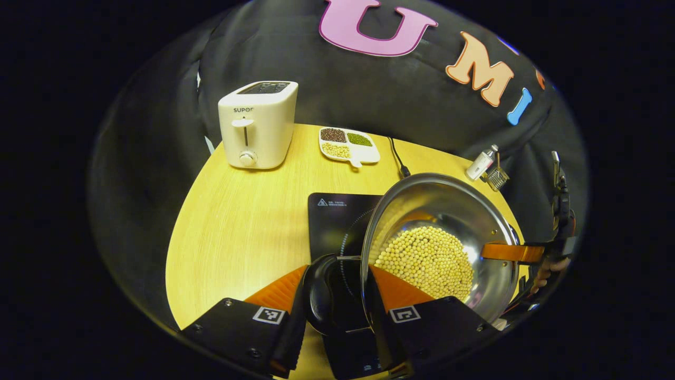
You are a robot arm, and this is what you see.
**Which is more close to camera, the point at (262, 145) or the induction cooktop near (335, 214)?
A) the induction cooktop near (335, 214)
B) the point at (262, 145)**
A)

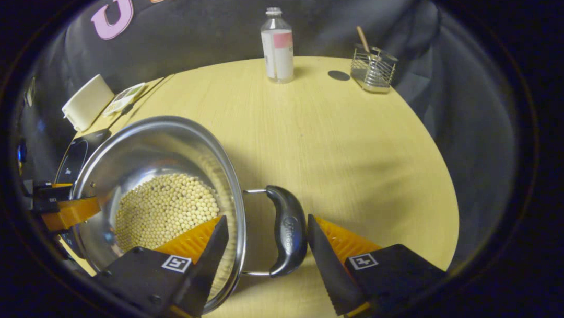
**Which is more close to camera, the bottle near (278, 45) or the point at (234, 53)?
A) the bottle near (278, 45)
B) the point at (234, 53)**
A)

